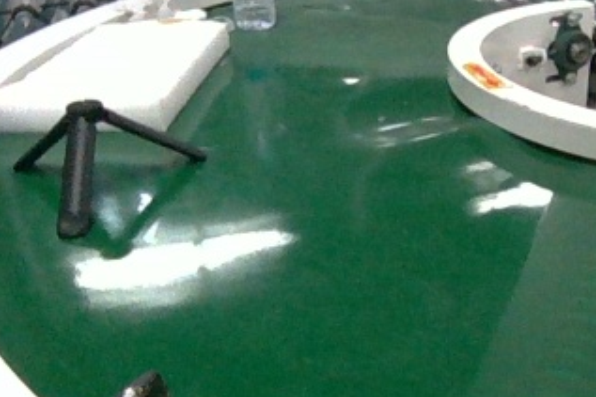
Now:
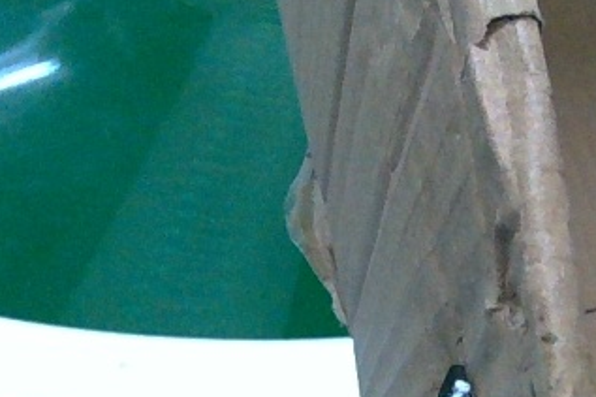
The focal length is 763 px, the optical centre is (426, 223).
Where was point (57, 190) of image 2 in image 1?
[370, 378]
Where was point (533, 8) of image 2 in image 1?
moved
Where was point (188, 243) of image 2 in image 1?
out of view
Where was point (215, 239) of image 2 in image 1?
out of view
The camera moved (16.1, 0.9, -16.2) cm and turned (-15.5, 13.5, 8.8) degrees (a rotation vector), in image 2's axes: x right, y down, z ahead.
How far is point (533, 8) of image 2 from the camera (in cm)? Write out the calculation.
In image 1: it moved, so can't triangulate
Estimated depth ≈ 7.5 cm
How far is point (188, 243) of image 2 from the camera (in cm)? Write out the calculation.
In image 1: out of view, so can't triangulate
Estimated depth ≈ 56.5 cm
